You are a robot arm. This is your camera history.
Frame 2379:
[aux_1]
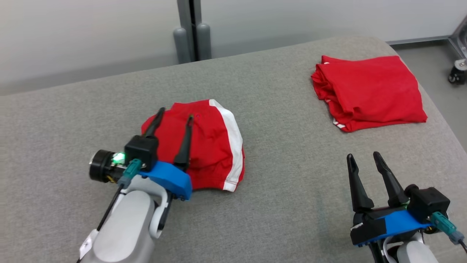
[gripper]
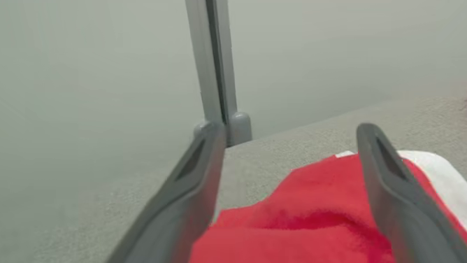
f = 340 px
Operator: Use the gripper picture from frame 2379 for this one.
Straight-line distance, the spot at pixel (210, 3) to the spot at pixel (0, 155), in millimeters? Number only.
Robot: 388
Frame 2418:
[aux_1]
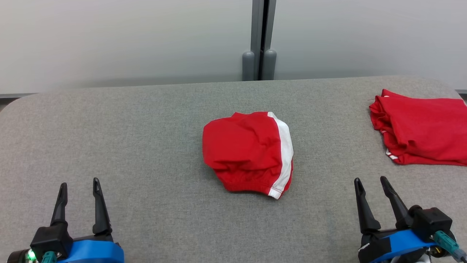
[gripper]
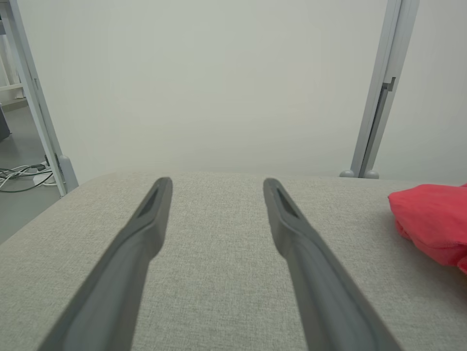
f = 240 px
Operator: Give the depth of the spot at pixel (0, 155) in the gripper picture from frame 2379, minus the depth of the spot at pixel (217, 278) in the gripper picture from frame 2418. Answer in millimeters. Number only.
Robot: 342
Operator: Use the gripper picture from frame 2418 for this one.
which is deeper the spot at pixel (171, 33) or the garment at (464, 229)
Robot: spot at pixel (171, 33)
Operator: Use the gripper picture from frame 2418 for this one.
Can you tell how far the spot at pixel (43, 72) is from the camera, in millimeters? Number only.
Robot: 701
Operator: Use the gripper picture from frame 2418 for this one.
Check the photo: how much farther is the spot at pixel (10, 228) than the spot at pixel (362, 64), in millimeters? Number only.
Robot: 304
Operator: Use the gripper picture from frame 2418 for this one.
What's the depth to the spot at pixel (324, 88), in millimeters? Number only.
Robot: 622
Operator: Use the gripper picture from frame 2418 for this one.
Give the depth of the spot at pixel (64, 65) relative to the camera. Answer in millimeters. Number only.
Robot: 679
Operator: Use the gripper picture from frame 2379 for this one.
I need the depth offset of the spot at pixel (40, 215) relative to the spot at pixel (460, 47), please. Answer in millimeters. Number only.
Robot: -411
